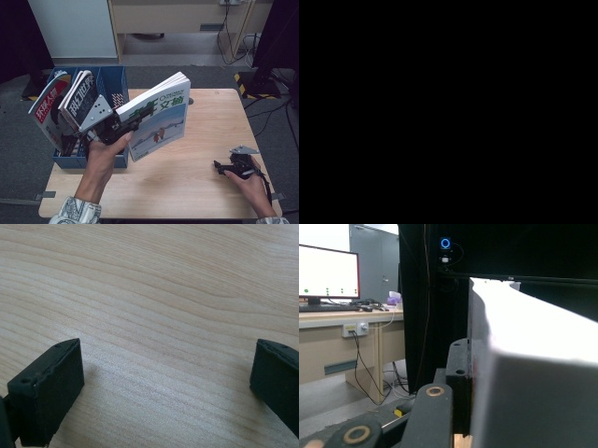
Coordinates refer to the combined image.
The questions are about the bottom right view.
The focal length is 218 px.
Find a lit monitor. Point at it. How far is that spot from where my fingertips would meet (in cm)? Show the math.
Where the fingertips would meet: pixel (484, 358), depth ~ 11.4 cm
Lit monitor: pixel (303, 269), depth ~ 149.5 cm
Ahead = object depth - fingertip depth = 149.5 - 11.4 = 138.1 cm
Right of the fingertips ~ -113.8 cm
Down from the fingertips ~ -52.5 cm
Total distance = sqrt(ahead**2 + right**2 + down**2) = sqrt(138.1**2 + (-113.8)**2 + (-52.5)**2) = 186.5 cm
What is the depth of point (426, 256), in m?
1.44
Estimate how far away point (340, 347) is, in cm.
144.9
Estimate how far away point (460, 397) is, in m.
0.09
